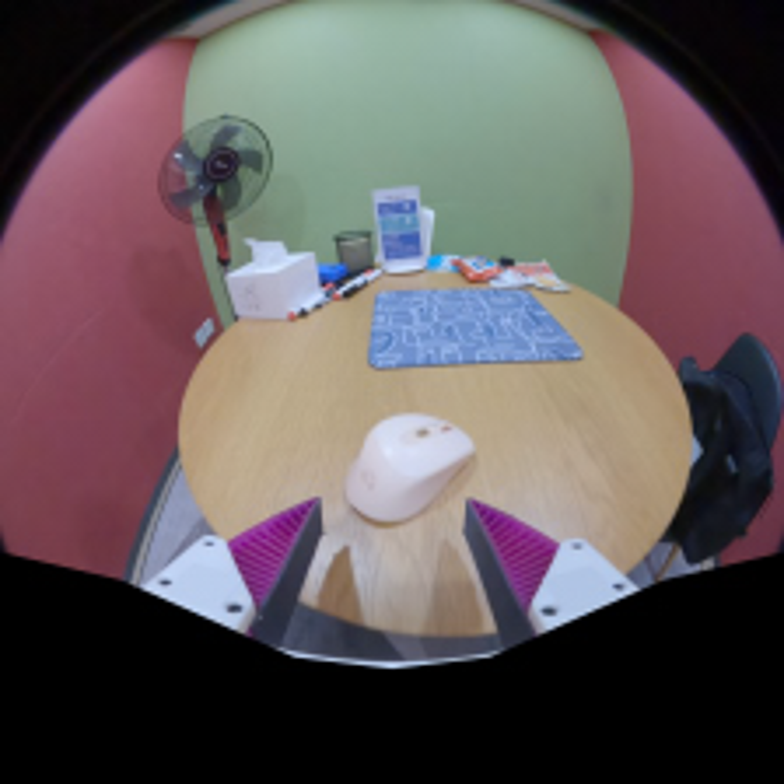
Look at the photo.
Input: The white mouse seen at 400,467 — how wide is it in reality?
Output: 7.0cm.
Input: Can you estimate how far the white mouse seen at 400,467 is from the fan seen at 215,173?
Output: 107.8cm.
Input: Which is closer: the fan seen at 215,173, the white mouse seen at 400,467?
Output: The white mouse.
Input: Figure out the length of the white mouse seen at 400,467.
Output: 9.9cm.
